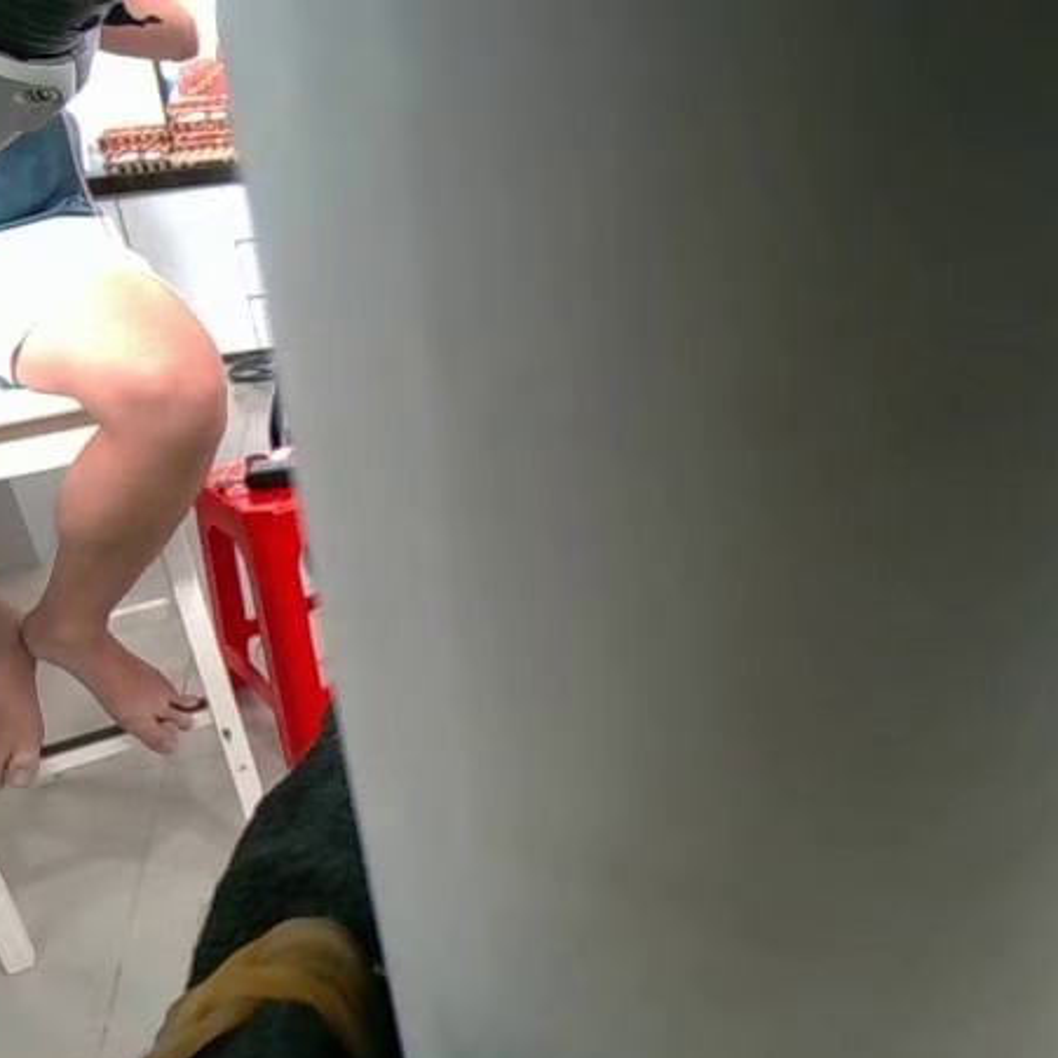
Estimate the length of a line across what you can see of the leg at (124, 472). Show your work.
True size ~ 47.0 cm
Edges: (119, 273), (131, 732)
Size in pixels = sqrt((131 - 119)**2 + (732 - 273)**2) = 459 px
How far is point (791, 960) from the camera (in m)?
0.061
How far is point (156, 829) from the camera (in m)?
1.132
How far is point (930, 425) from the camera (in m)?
0.047
